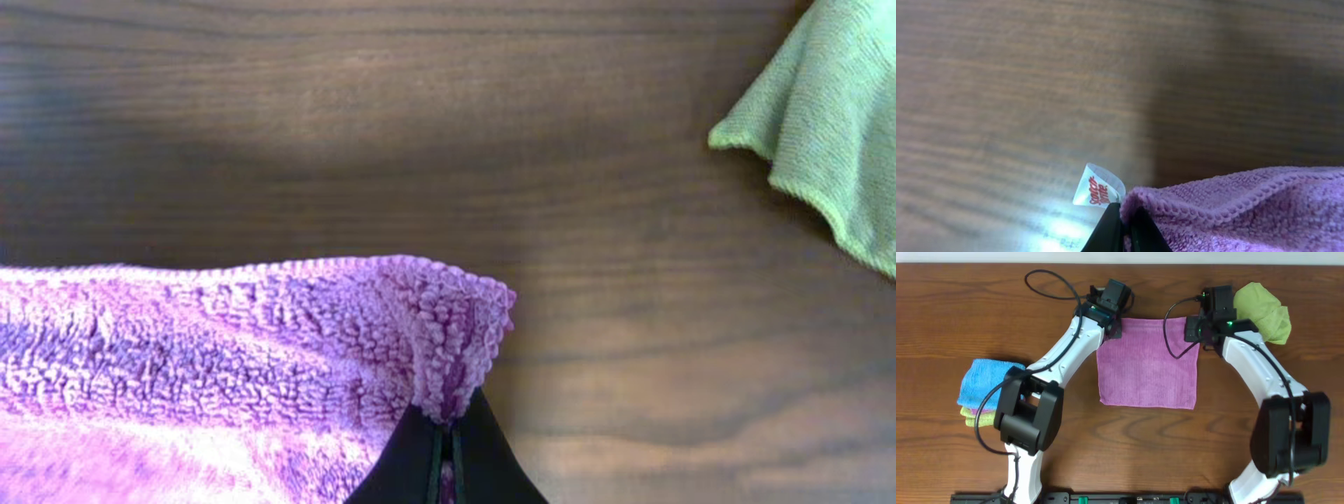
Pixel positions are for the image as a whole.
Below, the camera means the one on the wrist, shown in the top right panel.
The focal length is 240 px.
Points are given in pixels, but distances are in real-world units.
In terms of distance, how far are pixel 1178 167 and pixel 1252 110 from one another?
0.229ft

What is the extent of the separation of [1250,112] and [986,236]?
0.22m

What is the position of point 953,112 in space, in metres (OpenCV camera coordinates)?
(-0.136, -0.011, 0.194)

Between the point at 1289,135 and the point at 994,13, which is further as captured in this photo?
the point at 994,13

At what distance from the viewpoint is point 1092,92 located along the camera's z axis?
0.19 m

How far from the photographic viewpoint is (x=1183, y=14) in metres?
0.18

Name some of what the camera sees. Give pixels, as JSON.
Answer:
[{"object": "small white tag", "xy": [1096, 188]}, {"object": "purple cloth", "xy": [1252, 210]}]

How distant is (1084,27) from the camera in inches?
7.49

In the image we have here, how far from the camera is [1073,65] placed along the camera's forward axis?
18.9 cm

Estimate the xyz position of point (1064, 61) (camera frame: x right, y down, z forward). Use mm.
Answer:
(-44, -51, 190)

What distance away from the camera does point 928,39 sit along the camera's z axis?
199 mm

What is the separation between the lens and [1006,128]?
0.19 meters

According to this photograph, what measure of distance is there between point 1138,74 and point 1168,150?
0.06 metres

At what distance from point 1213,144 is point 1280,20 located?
4.21 inches

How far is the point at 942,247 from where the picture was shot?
0.616 ft

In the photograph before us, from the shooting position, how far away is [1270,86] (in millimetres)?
177

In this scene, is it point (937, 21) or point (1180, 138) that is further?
point (937, 21)
